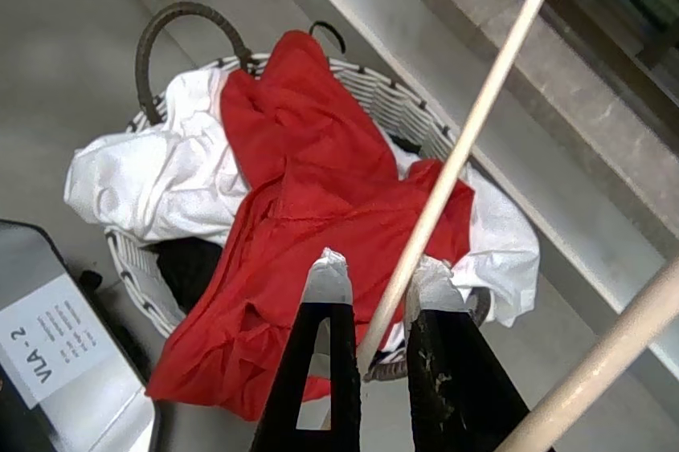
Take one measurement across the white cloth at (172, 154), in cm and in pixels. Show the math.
True size ~ 14.3 cm
Edges: (77, 150), (233, 158)
Apparent size = sqrt((233 - 77)**2 + (158 - 150)**2) = 156 px
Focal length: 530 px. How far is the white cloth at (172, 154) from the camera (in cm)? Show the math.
Depth = focal length * true size / apparent size = 530 * 14.3 / 156 = 48.6 cm
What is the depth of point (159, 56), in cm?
90.7
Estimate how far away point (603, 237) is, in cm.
77.1
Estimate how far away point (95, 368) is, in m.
0.523
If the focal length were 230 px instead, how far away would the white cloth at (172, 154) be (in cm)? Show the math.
Depth = focal length * true size / apparent size = 230 * 14.3 / 156 = 21.1 cm
